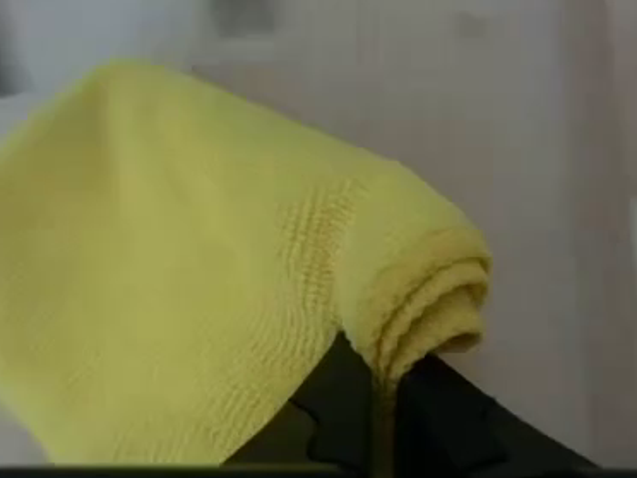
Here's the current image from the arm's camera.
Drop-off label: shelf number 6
how far is the yellow towel seen at 177,281 from pixel 266,4 in real life
[centimetres] Round it.
12
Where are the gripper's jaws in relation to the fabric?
The dark jaws are at the bottom of the view, on either side of a gathered fold of the fabric.
Calculate the distance from pixel 255,14 to pixel 439,167. [centimetres] Round it.
10
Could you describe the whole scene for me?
A dark gripper reaches in from the bottom of the view and pinches a soft, textured yellow cloth. The cloth drapes over to the left, with a few rolled folds near the jaws. Behind it is a blurry, pale greyish background.
I'd like to know the distance between pixel 202,179 and pixel 178,98. [centimetres] Round it.
3
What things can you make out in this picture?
I can see a yellow cloth, dark gripper jaws and a blurry pale surface.
i need the depth for pixel 430,280
[centimetres] Round it.
10
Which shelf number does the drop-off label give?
The label gives shelf number 6.
